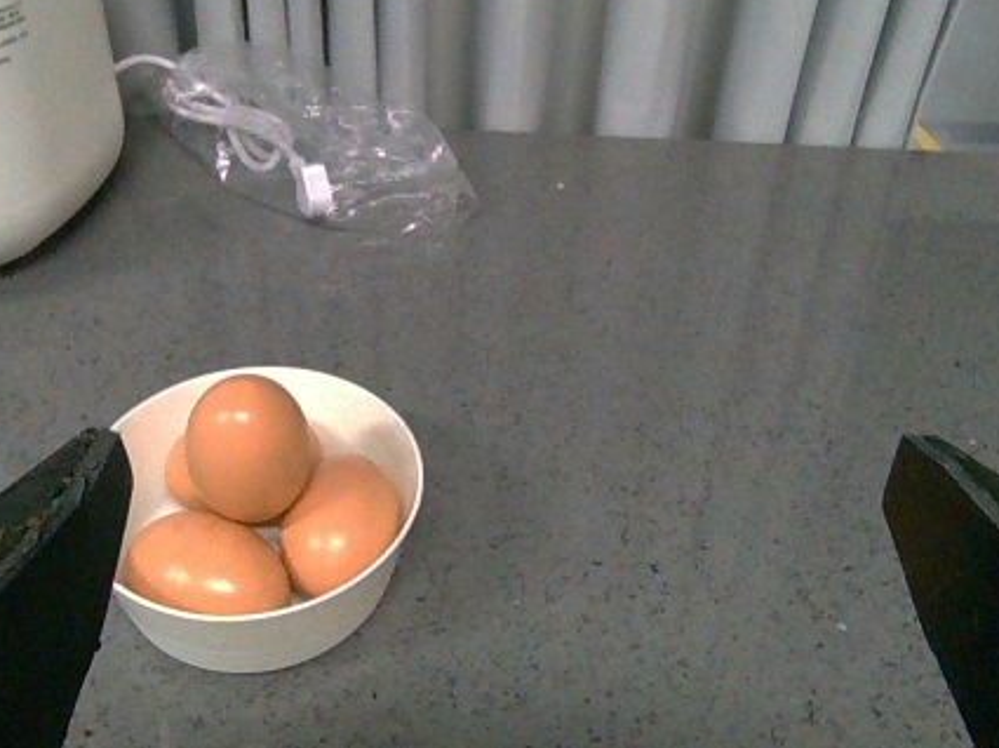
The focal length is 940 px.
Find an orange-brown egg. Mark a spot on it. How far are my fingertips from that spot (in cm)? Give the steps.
Where the fingertips would meet: at (488, 459), depth ≈ 10.0 cm
Orange-brown egg: at (196, 561), depth ≈ 30.0 cm
Forward = object depth − fingertip depth = 30.0 − 10.0 = 20.0 cm
Right of the fingertips ≈ -7.8 cm
Down from the fingertips ≈ 7.8 cm
Total distance = √(forward² + right² + down²) = √(20.0² + (-7.8)² + 7.8²) = 22.8 cm
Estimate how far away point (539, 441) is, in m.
0.411
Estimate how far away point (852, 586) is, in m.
0.344
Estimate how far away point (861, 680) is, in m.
0.310
